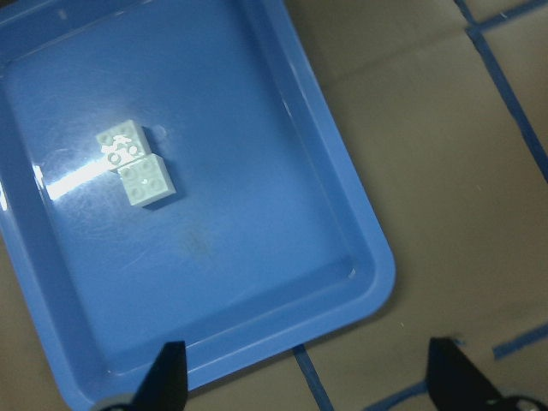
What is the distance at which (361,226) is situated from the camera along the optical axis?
29.0cm

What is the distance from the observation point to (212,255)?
1.052 ft

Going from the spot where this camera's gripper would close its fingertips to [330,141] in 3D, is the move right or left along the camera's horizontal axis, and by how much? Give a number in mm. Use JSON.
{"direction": "right", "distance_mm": 27}

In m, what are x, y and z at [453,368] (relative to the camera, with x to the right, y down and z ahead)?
(0.055, 0.052, 0.125)

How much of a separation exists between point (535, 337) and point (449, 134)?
172 mm

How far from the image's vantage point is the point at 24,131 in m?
0.337

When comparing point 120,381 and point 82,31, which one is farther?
point 82,31

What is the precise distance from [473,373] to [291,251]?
206 mm

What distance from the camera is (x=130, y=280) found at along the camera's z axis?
1.058 feet

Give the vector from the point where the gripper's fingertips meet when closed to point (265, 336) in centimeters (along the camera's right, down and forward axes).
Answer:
(-2.1, 3.7, 13.0)

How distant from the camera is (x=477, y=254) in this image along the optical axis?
0.313 meters

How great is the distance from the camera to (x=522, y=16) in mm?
324

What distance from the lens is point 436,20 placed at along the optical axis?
327 millimetres

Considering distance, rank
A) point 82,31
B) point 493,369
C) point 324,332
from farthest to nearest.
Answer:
point 82,31
point 493,369
point 324,332

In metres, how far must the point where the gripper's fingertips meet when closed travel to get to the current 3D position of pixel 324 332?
0.130

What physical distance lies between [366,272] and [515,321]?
126mm

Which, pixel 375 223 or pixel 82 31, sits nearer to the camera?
pixel 375 223

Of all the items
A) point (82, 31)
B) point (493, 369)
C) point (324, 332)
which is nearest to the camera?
point (324, 332)

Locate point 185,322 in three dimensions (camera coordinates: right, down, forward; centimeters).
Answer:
(-7.6, 9.6, 31.8)

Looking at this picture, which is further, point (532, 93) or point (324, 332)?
point (532, 93)

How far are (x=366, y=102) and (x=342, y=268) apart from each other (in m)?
0.137

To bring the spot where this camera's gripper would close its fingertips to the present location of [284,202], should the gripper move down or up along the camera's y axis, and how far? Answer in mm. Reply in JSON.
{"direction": "up", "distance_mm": 60}

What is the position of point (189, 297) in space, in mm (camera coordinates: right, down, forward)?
(-72, 76, 319)

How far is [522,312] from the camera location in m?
0.308

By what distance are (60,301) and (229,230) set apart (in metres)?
0.142

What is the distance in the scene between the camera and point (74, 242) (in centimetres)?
32.7

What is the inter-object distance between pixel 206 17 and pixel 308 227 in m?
0.197
